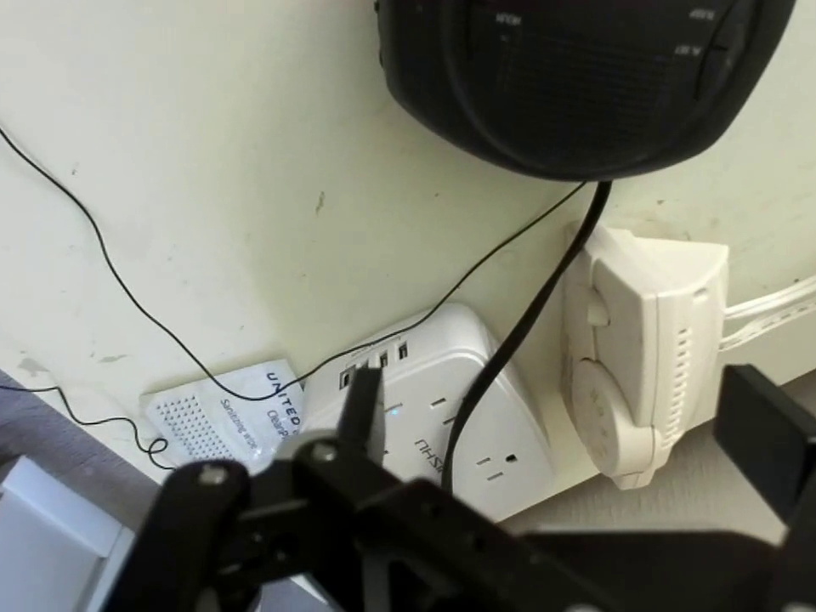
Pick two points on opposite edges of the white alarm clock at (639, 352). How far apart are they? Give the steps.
Physical size ≈ 11.4 cm
Edge pixels: (628, 488), (650, 238)
Apparent size = √((650 - 628)² + (488 - 238)²) = 251 px
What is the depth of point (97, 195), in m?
0.255
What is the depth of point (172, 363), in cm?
30.4
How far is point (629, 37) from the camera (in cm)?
18.9
